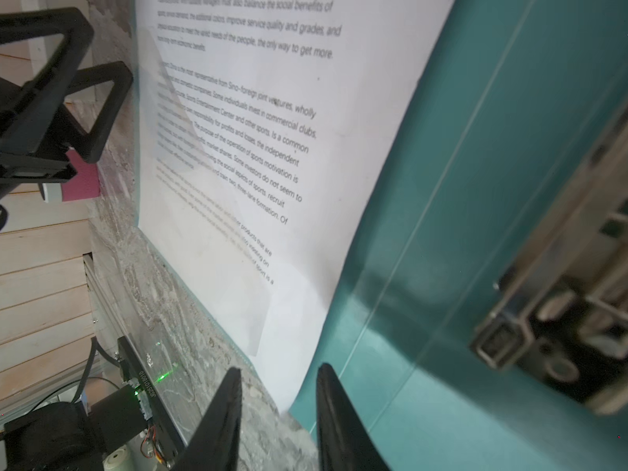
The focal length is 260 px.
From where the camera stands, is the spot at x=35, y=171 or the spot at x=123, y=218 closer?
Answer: spot at x=35, y=171
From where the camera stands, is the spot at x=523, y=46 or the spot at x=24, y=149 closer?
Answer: spot at x=523, y=46
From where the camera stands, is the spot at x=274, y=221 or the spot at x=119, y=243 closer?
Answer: spot at x=274, y=221
